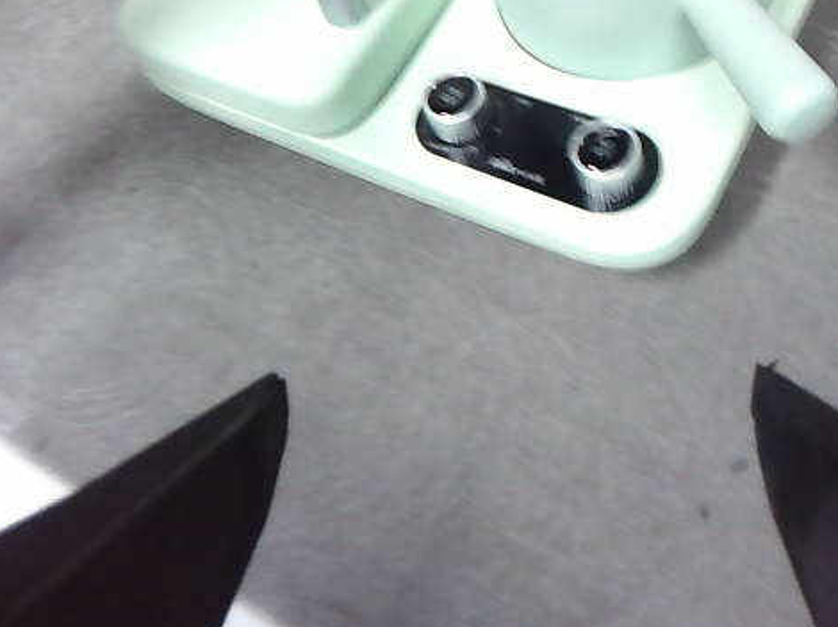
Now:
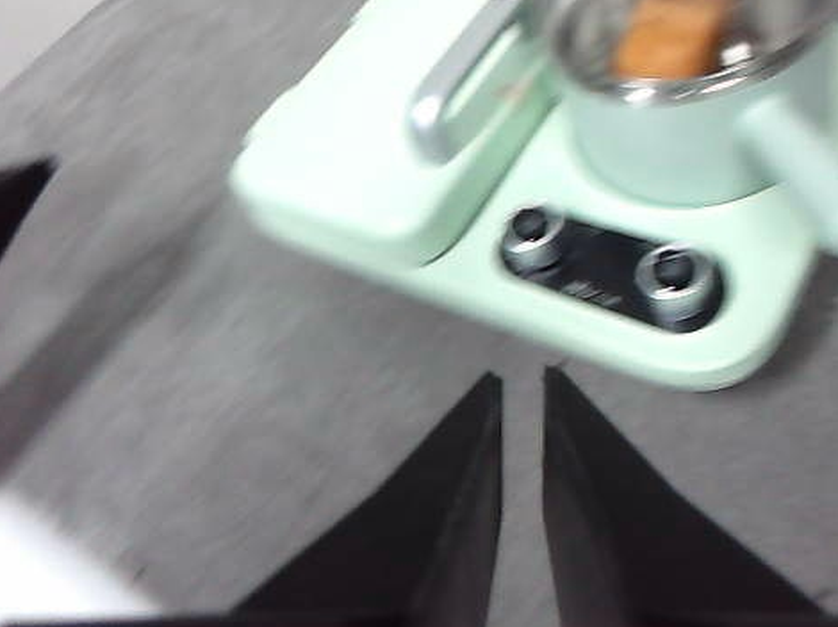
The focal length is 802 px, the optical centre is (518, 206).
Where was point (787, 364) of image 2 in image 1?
[710, 242]
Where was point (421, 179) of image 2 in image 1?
[332, 39]
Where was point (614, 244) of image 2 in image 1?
[541, 120]
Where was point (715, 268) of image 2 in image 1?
[647, 147]
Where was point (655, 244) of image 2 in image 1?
[584, 120]
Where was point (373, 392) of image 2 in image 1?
[286, 266]
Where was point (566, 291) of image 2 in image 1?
[489, 167]
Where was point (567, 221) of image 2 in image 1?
[491, 94]
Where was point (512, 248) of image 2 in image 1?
[431, 120]
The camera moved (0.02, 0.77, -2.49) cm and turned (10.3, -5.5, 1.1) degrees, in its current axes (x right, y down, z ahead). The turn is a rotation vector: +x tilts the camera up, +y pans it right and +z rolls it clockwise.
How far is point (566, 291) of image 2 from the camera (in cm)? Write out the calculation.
Same point in image 1: (489, 167)
Lens distortion: small
Without the rotation = (489, 167) rotated by (-10.3, 5.5, -1.1) degrees = (567, 312)
Shift in y = 312 - 291 = 21 px
Pixels from centre = 312 - 206 = 106 px
Depth = (focal length · move down - pixels from centre · move ahead) / shift = (802 · 0.77 - 106 · (-2.49)) / 21 = (617.54 - (-263.94)) / 21 = 881.48 / 21 = 42.0 cm
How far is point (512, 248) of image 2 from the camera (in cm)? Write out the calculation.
Same point in image 1: (431, 120)
Lens distortion: small
Without the rotation = (431, 120) rotated by (-10.3, 5.5, -1.1) degrees = (508, 266)
Shift in y = 266 - 248 = 18 px
Pixels from centre = 266 - 206 = 60 px
Depth = (focal length · move down - pixels from centre · move ahead) / shift = (802 · 0.77 - 60 · (-2.49)) / 18 = (617.54 - (-149.4)) / 18 = 766.94 / 18 = 42.6 cm
